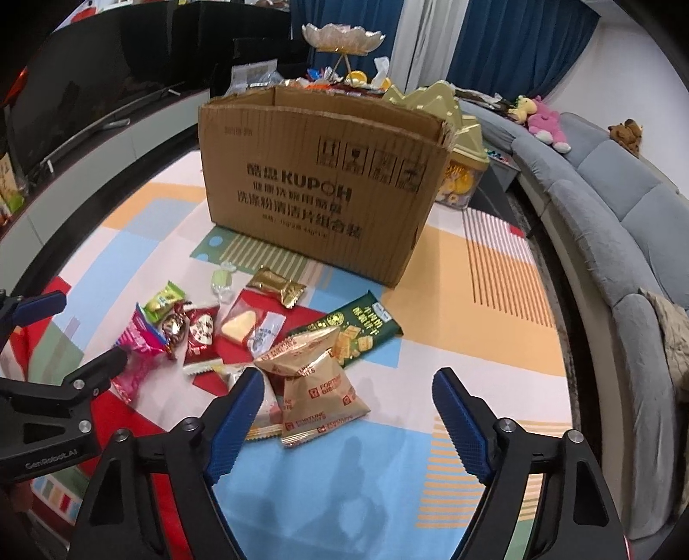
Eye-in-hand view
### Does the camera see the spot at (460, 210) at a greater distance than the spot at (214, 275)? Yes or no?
Yes.

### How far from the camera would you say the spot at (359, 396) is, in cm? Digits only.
20.0

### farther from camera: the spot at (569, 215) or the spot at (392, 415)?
spot at (569, 215)

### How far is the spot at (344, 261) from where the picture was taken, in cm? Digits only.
26.1

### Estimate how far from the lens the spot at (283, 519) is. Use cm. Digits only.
13.2

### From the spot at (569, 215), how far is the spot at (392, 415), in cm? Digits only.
109.7

